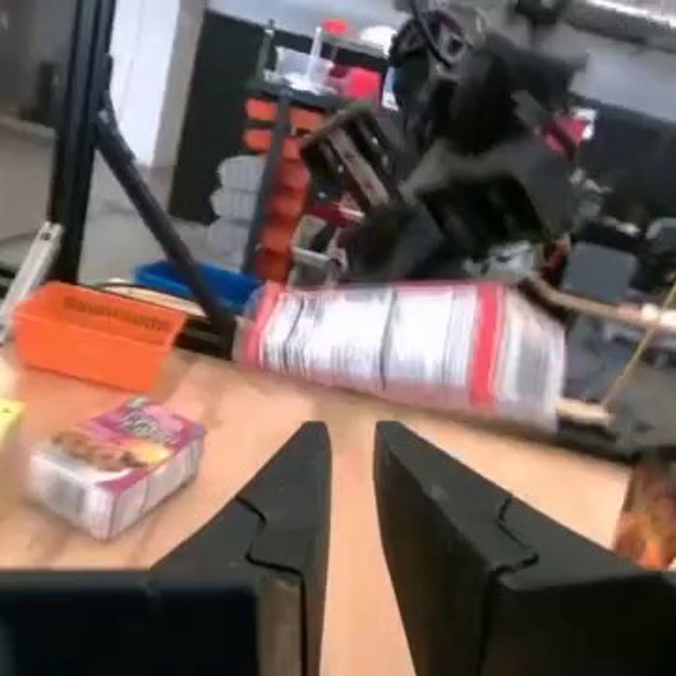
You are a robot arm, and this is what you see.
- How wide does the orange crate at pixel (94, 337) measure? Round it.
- 14 centimeters.
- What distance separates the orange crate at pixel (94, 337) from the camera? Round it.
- 57 centimeters.
